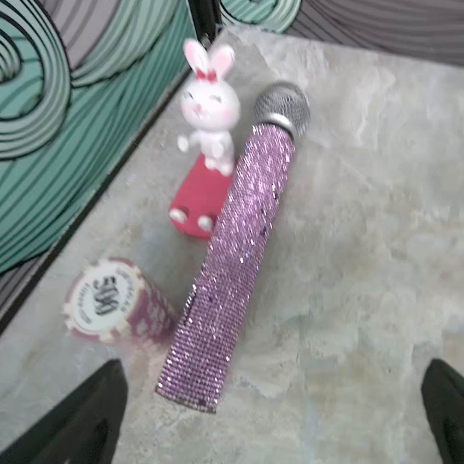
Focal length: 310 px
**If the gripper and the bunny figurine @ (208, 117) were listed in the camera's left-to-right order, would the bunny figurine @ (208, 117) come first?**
yes

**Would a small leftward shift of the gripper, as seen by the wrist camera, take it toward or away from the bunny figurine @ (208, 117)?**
toward

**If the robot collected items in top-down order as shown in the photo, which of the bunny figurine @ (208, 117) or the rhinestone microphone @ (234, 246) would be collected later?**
the rhinestone microphone

